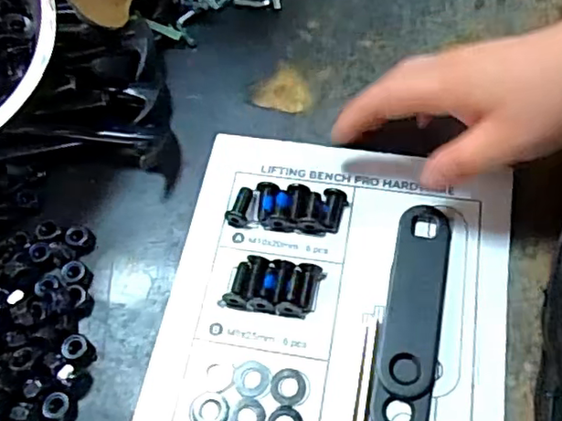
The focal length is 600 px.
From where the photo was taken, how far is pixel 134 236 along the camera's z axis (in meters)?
0.381

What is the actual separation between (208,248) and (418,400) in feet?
0.490

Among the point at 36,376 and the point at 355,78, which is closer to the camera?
the point at 36,376

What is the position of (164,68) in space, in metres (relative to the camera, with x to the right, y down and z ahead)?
(-0.086, -0.104, 0.440)

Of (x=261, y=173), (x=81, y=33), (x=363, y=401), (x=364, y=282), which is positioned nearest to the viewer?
(x=363, y=401)

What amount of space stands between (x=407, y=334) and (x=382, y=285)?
3.4 centimetres

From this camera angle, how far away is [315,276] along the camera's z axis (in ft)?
1.164

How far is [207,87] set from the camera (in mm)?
432

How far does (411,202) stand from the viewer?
1.217 feet

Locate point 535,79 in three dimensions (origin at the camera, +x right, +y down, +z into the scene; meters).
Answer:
(0.124, -0.064, 0.293)

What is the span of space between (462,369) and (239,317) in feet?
0.413

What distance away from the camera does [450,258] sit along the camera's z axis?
1.154 ft

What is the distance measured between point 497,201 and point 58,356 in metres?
0.285

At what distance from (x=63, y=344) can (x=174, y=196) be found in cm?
11.3

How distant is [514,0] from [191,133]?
26.3 cm

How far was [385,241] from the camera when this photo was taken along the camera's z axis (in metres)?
0.363

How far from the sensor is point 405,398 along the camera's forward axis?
0.316 metres

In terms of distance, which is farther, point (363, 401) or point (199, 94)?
point (199, 94)

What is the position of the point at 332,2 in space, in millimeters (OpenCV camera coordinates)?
(40, -162, 468)

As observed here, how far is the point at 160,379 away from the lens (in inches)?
13.15

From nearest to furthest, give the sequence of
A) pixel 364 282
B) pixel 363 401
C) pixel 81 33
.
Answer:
1. pixel 363 401
2. pixel 364 282
3. pixel 81 33

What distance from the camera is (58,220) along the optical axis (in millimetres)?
387
